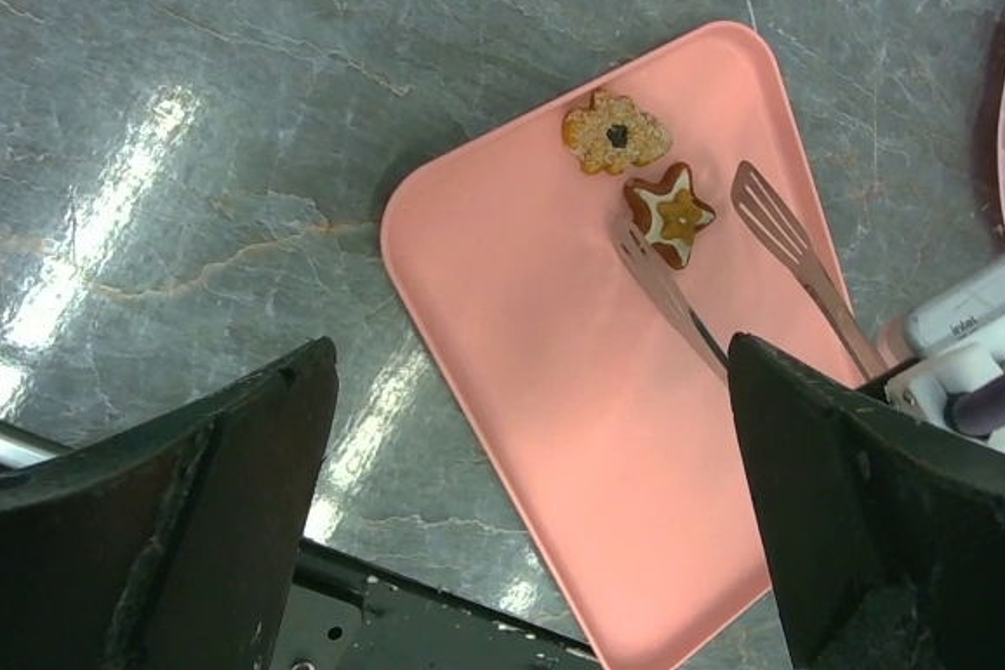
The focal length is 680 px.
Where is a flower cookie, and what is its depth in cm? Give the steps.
Pixel: (611, 136)
Opposite edges: (579, 156), (644, 112)
Span in pixels = sqrt((644 - 579)**2 + (156 - 112)**2) = 78 px
True span ~ 3.8 cm
Distance from the camera = focal length * true span / span in pixels = 680 * 3.8 / 78 = 33.1 cm
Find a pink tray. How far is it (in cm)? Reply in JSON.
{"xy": [604, 423], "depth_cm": 34.7}
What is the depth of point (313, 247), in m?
0.281
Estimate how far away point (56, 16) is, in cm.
23.6
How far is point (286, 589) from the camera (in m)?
0.122
